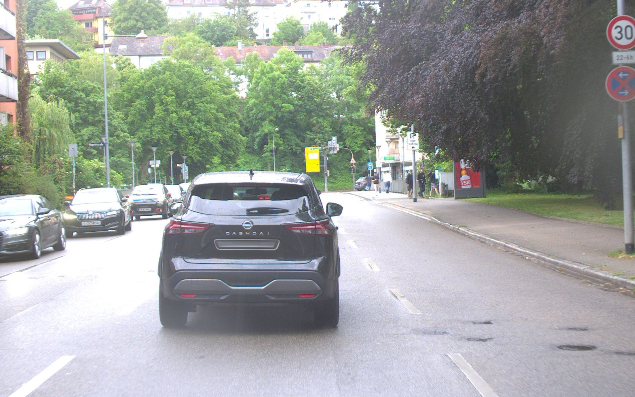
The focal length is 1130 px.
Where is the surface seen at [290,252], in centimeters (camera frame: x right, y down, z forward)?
(-23, 54, 1059)

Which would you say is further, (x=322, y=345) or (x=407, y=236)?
(x=407, y=236)

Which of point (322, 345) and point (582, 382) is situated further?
point (322, 345)

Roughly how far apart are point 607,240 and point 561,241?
4.22 feet

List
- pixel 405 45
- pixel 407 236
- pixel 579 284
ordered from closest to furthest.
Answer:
pixel 579 284
pixel 407 236
pixel 405 45

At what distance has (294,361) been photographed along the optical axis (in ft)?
32.3

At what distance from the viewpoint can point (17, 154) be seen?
4447 cm

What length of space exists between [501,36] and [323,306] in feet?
83.2

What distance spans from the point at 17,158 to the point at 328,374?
37535 mm

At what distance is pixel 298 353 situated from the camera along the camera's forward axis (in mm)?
10279

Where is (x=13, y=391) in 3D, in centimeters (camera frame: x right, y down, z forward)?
(-222, 144, 835)

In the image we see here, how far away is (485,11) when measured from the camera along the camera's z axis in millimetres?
36432

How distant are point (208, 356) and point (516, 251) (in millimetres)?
14902

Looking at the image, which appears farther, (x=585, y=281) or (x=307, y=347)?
(x=585, y=281)

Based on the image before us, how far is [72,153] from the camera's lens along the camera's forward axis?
223ft

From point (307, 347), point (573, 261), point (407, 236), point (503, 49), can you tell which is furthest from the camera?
point (503, 49)

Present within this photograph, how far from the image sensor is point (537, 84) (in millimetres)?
38563

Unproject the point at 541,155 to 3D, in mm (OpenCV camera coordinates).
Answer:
(9819, -1688, 49223)

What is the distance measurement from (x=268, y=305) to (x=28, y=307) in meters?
4.89

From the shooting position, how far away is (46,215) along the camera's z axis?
2571 cm

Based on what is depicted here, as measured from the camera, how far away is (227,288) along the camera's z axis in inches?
414

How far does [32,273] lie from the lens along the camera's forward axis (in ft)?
67.6

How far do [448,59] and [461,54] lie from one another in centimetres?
148
